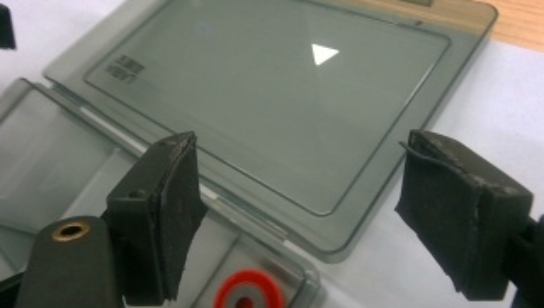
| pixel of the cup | No cup visible |
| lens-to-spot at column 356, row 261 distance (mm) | 146 |
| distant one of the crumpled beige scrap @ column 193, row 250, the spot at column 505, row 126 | Crumpled beige scrap not visible |
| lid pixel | column 272, row 82 |
